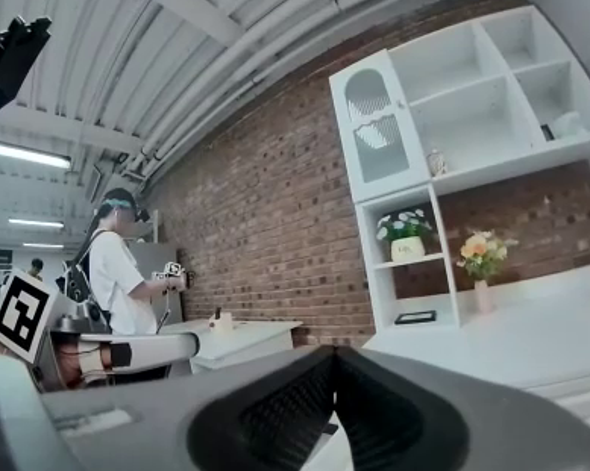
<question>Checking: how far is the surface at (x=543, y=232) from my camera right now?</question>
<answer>0.62m</answer>
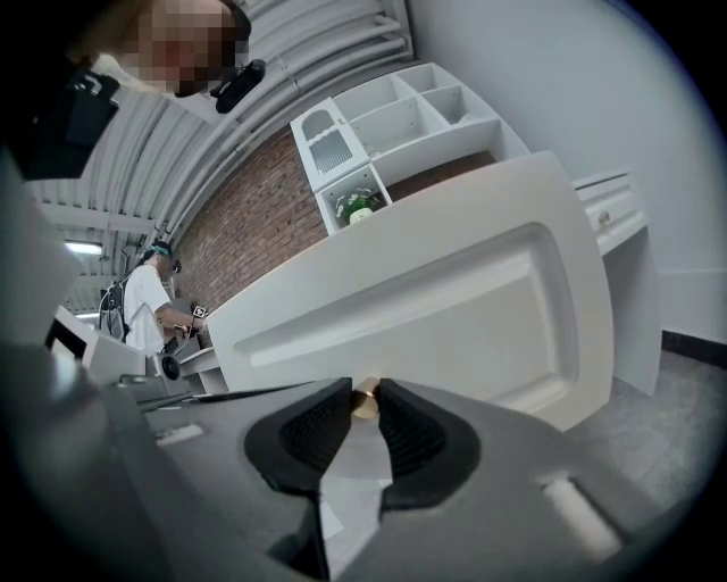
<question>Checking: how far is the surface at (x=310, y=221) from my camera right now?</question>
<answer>1.10m</answer>
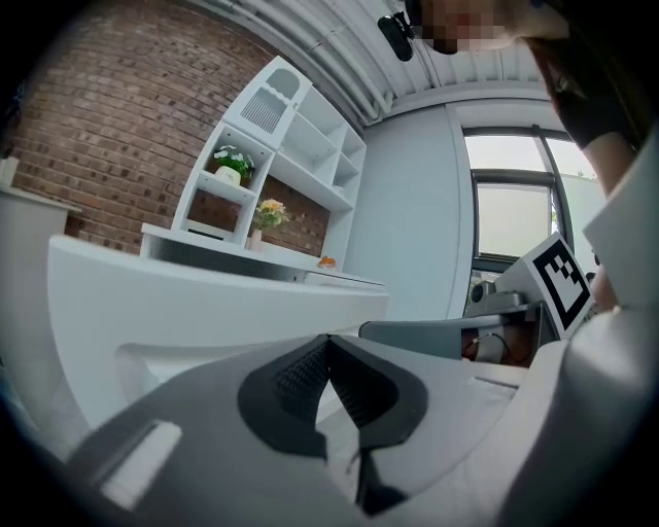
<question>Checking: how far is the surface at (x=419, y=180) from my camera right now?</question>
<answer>1.17m</answer>
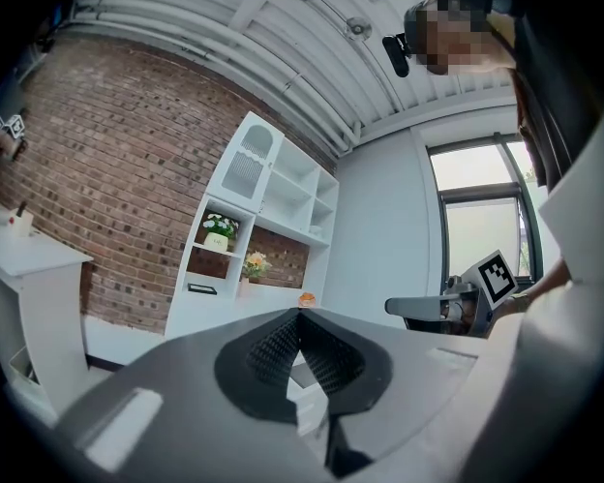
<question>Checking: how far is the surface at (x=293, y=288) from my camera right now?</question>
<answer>1.28m</answer>
